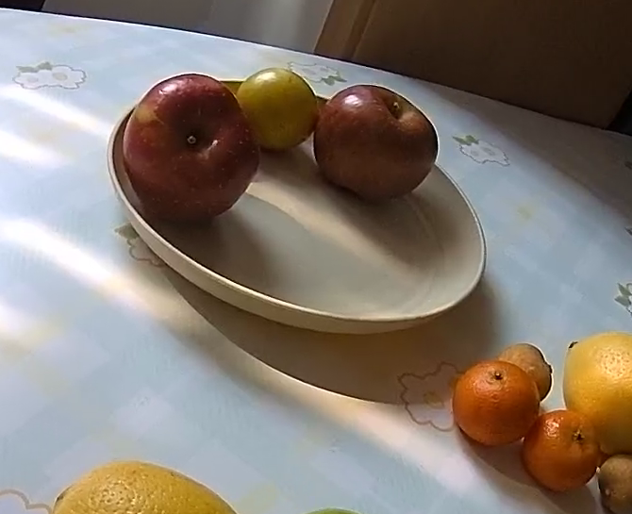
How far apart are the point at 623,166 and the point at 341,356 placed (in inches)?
17.28

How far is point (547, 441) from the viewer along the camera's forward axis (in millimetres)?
279

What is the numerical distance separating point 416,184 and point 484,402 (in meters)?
0.142

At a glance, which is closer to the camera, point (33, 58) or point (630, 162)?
point (33, 58)

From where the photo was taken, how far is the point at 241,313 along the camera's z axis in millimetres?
303

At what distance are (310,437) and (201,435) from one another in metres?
0.043

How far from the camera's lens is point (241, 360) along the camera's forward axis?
28.2 centimetres

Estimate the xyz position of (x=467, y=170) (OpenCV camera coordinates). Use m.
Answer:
(0.104, -0.062, 0.480)

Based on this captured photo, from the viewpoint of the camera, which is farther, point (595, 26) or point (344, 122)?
point (595, 26)

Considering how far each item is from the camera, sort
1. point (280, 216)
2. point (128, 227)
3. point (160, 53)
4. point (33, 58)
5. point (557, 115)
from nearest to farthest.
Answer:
point (128, 227), point (280, 216), point (33, 58), point (160, 53), point (557, 115)

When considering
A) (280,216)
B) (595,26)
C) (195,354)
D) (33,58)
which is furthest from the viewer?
(595,26)

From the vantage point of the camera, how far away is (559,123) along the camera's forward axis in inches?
25.00

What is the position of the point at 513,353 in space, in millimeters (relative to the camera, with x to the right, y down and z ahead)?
(91, 42, 315)

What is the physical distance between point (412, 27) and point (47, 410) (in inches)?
18.65

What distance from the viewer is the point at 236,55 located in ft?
1.660

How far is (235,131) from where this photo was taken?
0.304 meters

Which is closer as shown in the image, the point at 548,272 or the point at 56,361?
the point at 56,361

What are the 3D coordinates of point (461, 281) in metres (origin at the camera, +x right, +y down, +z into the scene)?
(0.071, 0.011, 0.343)

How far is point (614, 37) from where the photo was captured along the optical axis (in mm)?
630

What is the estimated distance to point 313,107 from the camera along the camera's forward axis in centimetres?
38.4

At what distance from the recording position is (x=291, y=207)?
36.6 centimetres

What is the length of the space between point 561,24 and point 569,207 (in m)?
0.220

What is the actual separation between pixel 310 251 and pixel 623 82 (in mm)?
497
